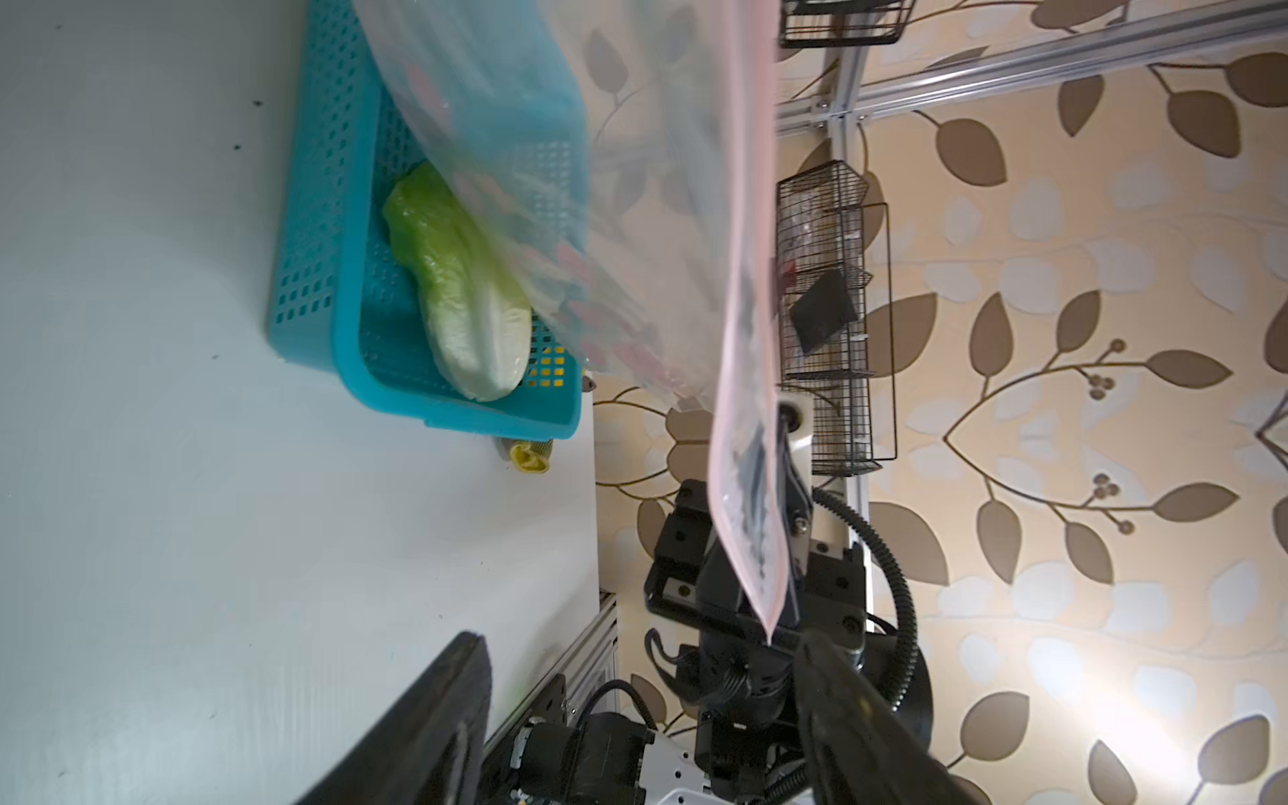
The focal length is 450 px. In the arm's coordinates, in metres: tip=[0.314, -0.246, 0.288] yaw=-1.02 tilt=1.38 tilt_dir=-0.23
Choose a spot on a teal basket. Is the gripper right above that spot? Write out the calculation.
Teal basket: pixel (346, 325)
Spot straight below the gripper: left of the picture
Offset right in the picture ≈ 0.050 m
Offset up in the picture ≈ 0.117 m
Picture right, in the arm's axes = (cos(yaw), sin(yaw)) = (cos(-1.02), sin(-1.02)) = (0.523, -0.852)
Picture up, in the arm's axes = (-sin(yaw), cos(yaw)) = (0.852, 0.523)
Move = offset right × picture right + offset up × picture up = 0.050 × (0.523, -0.852) + 0.117 × (0.852, 0.523) = (0.126, 0.019) m
New position = tip + move = (0.314, -0.246) + (0.126, 0.019) = (0.440, -0.227) m
Distance to move = √(0.126² + 0.019²) = 0.127 m
Lined up (within 0.02 m)? 0.127 ≥ 0.02, so no
